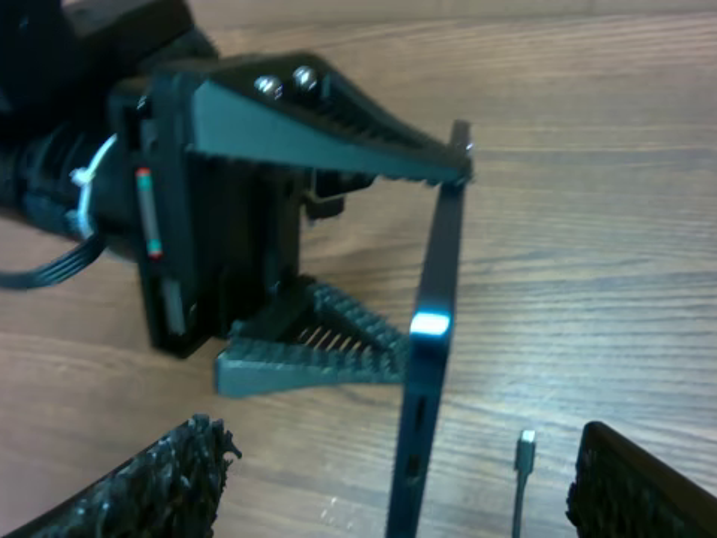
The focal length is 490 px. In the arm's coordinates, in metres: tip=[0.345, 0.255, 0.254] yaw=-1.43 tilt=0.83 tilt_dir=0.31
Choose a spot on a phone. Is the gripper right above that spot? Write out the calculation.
Phone: at (432, 344)
Spot straight below the gripper: (406, 445)
Gap right in the picture ≈ 0.007 m
Gap up in the picture ≈ 0.016 m
Picture right, in the arm's axes = (cos(yaw), sin(yaw)) = (cos(-1.43), sin(-1.43)) = (0.140, -0.990)
Picture up, in the arm's axes = (-sin(yaw), cos(yaw)) = (0.990, 0.140)
Move = gap right · picture right + gap up · picture up = 0.007 · (0.140, -0.990) + 0.016 · (0.990, 0.140) = (0.017, -0.005) m
New position = tip + move = (0.345, 0.255) + (0.017, -0.005) = (0.362, 0.250) m
Distance to move = √(0.017² + (-0.005)²) = 0.018 m
Lined up (within 0.02 m)? 0.018 < 0.02, so yes
